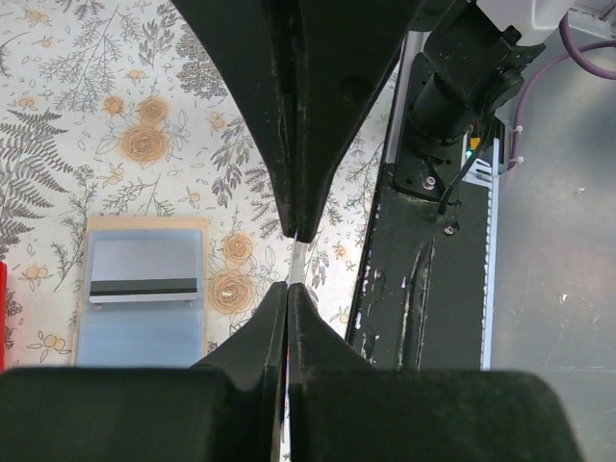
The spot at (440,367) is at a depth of 14.5 in.
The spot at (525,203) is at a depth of 18.1 in.
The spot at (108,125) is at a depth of 15.9 in.
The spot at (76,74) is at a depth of 16.5 in.
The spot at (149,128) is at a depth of 16.2 in.
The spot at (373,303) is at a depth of 15.1 in.
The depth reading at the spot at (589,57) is 22.9 in.
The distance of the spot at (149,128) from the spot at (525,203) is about 16.0 in.
